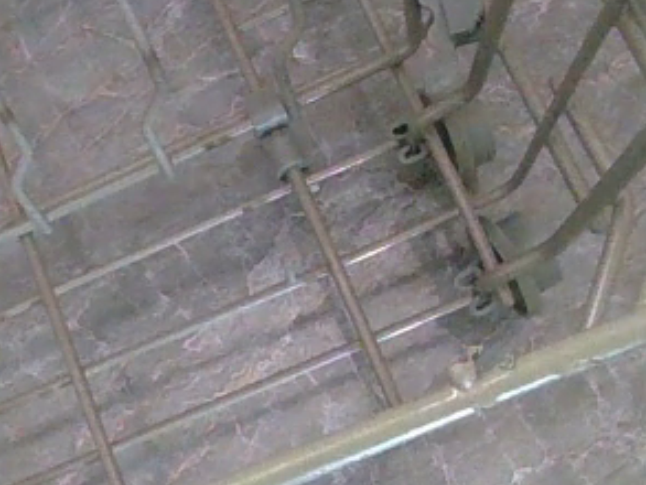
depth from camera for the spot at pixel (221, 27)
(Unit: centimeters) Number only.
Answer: 33.4
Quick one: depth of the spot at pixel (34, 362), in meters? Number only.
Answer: 0.299
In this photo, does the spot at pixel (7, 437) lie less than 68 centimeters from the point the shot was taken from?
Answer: Yes.
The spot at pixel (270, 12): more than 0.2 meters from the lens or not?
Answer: Yes.
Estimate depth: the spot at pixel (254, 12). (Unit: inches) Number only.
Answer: 13.2
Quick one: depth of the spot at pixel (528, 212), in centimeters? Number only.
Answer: 30.3
